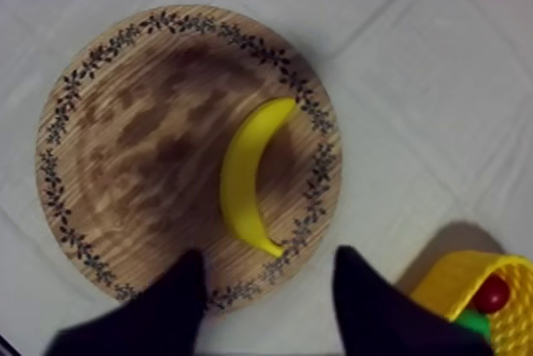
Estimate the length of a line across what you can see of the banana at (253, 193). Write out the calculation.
Actual span ≈ 12.2 cm
Edges: (249, 243), (261, 106)
Span in the image = sqrt((261 - 249)^2 + (243 - 106)^2) = 138 px
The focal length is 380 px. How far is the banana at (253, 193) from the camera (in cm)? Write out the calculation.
Depth = focal length * actual span / span in the image = 380 * 12.2 / 138 = 33.6 cm
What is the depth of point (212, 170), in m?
0.35
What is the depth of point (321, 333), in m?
0.38
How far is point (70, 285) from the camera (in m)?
0.34
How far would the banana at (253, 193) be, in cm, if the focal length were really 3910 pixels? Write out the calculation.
Depth = focal length * actual span / span in the image = 3910 * 12.2 / 138 = 345.7 cm
